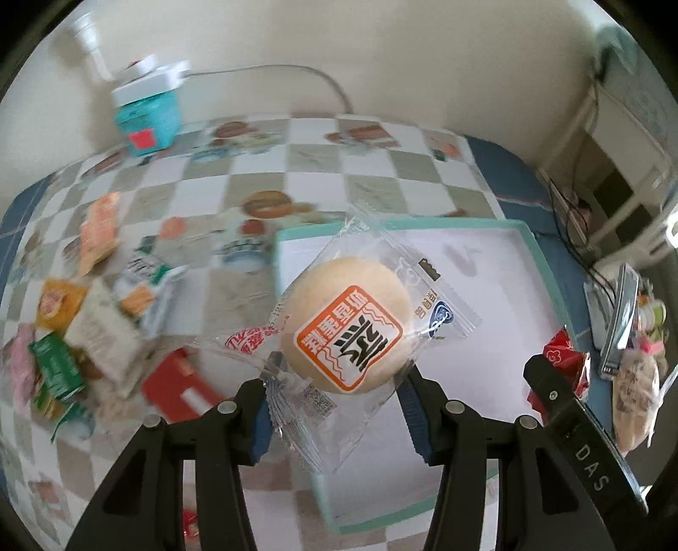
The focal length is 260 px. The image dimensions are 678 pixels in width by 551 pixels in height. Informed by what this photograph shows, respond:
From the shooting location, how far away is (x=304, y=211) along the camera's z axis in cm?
24.5

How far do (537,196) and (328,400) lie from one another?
0.485 metres

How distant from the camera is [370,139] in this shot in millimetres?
312

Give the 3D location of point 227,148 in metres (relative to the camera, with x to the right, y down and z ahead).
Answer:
(-0.143, -0.185, 0.278)

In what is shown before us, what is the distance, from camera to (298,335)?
0.267 ft

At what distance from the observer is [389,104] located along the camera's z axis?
0.330 m

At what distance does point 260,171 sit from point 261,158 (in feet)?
0.085

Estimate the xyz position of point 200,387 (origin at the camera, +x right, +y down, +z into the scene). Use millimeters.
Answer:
(-91, 63, 146)

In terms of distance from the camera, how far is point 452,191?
0.291 m

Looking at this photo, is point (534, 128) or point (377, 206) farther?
point (534, 128)

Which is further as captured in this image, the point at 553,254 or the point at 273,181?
the point at 553,254

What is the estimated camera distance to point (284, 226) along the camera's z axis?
0.770 feet

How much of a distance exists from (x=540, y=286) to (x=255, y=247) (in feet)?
1.037

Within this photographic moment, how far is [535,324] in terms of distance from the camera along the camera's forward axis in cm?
22.5

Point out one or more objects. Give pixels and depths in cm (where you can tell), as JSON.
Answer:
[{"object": "clear-wrapped round bun", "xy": [348, 326]}, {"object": "red box", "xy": [178, 386], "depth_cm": 14.3}, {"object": "power strip", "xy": [150, 84]}, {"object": "teal-rimmed white tray", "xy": [547, 271], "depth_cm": 22.9}]

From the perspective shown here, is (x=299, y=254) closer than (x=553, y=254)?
Yes

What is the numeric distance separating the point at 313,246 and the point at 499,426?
0.187 metres

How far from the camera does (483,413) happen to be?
0.182 m
